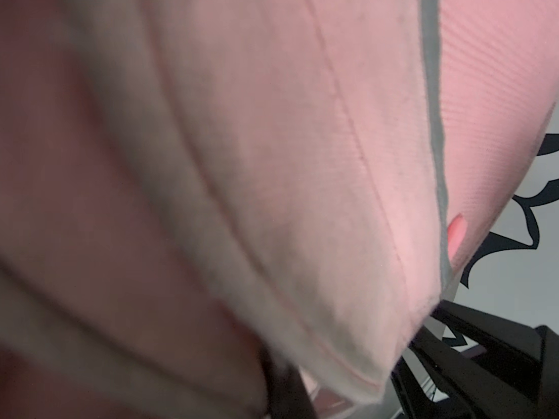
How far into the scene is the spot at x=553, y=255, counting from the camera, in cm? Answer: roughly 64.3cm
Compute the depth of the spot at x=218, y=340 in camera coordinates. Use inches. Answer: roughly 3.5in
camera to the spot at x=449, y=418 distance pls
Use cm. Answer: roughly 18.6cm
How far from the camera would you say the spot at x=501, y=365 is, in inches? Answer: roughly 7.2in
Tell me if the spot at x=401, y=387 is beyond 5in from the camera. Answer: yep
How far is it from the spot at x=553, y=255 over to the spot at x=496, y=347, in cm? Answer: roughly 58.3cm
